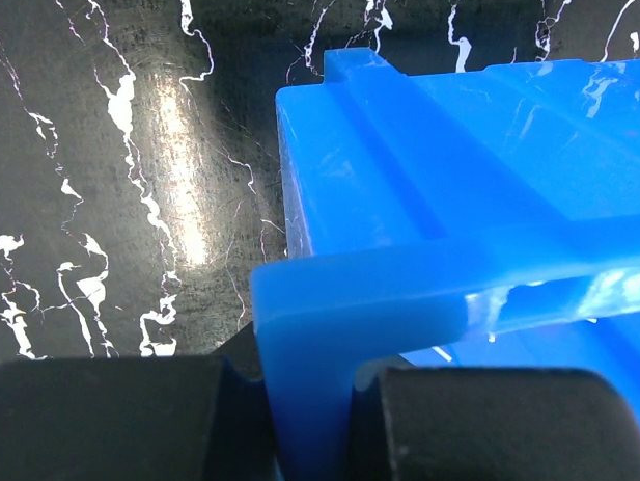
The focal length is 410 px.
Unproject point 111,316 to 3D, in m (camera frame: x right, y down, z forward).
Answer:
(-0.128, 0.046, 0.246)

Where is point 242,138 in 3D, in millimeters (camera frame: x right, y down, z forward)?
(-41, -54, 214)

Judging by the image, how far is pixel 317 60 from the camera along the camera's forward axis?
0.669 ft

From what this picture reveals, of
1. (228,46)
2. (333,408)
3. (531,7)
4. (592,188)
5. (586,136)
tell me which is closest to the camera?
(333,408)

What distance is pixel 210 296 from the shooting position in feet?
0.835

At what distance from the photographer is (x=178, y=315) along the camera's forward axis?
25.6 cm

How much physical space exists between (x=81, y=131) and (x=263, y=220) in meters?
0.103

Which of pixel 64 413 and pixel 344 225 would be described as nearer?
pixel 64 413

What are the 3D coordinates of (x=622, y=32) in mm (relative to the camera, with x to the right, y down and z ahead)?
(174, -119, 231)

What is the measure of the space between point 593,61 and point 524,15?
0.189ft

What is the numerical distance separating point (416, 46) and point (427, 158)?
15.2 cm

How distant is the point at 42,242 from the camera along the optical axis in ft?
0.711

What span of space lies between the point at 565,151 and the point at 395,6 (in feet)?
0.469

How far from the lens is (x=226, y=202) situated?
22.8cm

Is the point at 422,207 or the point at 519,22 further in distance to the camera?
the point at 519,22

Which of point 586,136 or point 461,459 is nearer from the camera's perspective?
point 461,459

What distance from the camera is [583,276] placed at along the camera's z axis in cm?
5.7

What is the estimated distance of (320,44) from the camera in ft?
0.658

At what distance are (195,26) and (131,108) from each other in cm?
5.0

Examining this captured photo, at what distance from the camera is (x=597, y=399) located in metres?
0.034

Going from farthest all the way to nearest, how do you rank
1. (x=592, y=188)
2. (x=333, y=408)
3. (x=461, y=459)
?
(x=592, y=188), (x=333, y=408), (x=461, y=459)

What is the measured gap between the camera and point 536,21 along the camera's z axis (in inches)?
8.56

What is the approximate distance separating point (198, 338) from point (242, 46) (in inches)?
7.07
